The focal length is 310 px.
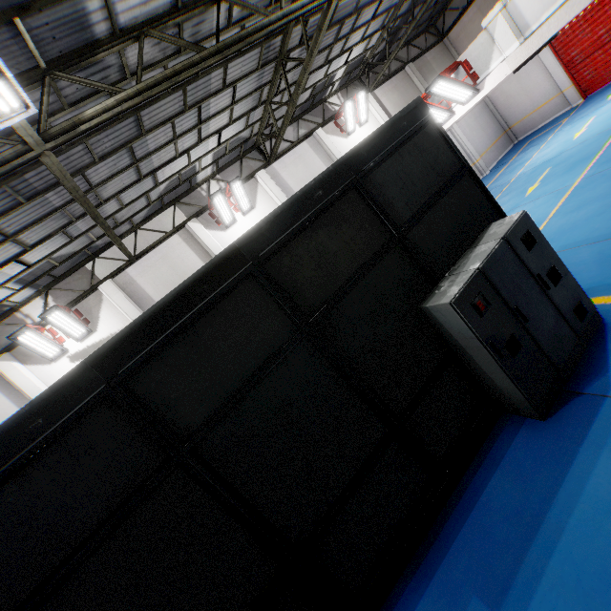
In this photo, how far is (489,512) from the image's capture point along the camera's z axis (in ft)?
12.4

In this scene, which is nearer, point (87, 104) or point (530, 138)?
point (87, 104)

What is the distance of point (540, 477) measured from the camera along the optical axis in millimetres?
3676

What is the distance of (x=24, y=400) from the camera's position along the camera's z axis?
1060 cm

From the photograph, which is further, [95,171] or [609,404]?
[95,171]

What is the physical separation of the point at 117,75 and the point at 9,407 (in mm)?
11115

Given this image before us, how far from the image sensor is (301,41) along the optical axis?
1011 centimetres

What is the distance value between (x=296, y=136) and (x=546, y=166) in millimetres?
10967

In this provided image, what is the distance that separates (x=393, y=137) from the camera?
15.4 ft

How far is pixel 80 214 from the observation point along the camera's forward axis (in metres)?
9.27

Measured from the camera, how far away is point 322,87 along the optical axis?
14695mm

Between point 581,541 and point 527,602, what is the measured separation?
2.59ft

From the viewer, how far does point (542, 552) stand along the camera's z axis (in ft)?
10.3

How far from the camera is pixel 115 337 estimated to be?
10.5 feet

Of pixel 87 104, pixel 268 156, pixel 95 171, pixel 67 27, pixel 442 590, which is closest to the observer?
pixel 442 590

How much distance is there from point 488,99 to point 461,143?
4.31 m

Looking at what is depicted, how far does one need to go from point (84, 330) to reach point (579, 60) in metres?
26.7

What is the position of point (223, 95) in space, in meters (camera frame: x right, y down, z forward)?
(-2.57, -6.59, 9.61)

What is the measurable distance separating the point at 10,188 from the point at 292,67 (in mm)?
9702

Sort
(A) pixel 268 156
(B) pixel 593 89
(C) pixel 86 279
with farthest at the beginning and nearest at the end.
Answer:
(B) pixel 593 89 > (A) pixel 268 156 > (C) pixel 86 279

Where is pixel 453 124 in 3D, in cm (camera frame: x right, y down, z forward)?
(896, -1092, 1844)

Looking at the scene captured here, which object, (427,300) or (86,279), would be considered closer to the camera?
(427,300)

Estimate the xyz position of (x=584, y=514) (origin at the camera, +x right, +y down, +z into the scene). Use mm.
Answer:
(2865, 2140, 3135)
